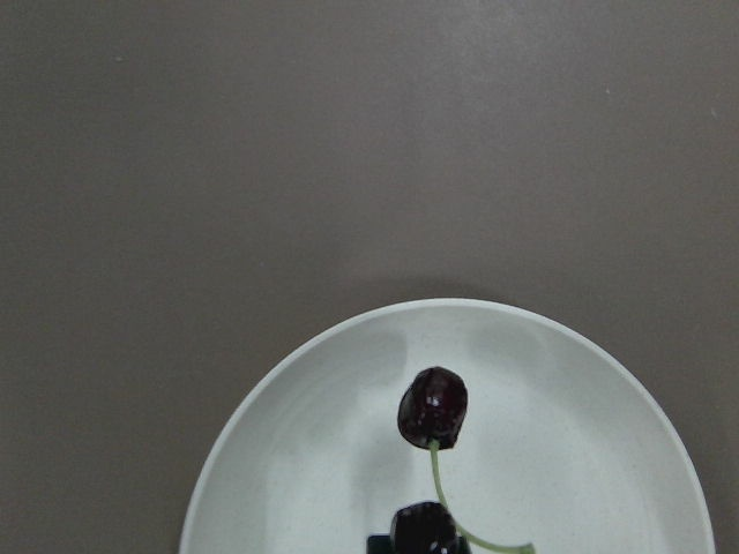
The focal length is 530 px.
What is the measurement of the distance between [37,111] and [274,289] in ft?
0.434

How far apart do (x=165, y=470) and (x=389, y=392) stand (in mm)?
99

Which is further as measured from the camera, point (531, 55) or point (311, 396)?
point (531, 55)

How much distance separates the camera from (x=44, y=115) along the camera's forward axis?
23.7 centimetres

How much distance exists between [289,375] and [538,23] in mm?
202

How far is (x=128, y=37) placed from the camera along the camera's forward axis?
0.798 ft

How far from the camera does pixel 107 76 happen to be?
24.0cm

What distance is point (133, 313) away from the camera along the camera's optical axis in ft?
0.751

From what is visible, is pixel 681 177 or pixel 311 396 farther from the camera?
pixel 681 177

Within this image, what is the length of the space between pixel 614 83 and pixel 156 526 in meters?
0.285

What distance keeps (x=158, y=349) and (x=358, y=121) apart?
0.134m

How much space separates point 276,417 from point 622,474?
145mm

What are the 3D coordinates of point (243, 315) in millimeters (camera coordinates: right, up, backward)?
(-55, -17, -232)

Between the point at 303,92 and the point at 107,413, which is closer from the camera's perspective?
the point at 107,413

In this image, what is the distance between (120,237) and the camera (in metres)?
0.232

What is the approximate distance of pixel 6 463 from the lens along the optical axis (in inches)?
8.61

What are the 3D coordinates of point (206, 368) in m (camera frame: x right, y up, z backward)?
(-0.070, -0.040, -0.228)

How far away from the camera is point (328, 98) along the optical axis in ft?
0.805

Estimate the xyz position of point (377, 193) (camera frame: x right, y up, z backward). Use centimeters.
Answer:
(0.3, 3.7, -24.1)

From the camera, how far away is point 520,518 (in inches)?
8.78

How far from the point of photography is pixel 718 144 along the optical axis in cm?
25.4
